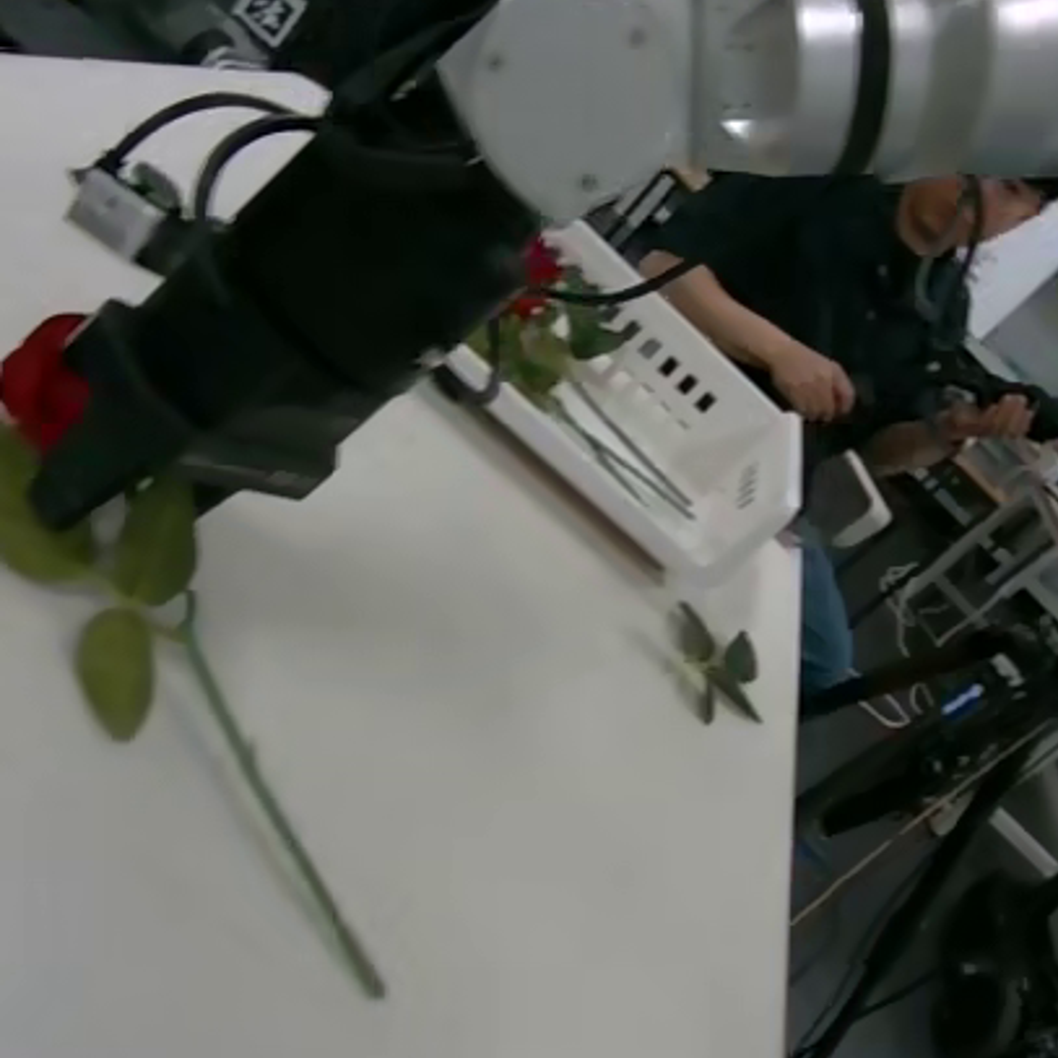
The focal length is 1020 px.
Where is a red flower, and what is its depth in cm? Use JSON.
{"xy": [37, 386], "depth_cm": 39.4}
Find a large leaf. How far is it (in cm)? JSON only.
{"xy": [37, 560], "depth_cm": 40.5}
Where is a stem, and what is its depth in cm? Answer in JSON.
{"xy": [349, 947], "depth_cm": 39.8}
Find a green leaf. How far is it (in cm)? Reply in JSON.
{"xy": [115, 664], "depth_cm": 40.0}
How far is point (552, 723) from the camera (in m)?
0.59
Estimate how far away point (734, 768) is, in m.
0.71
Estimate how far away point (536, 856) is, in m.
0.51
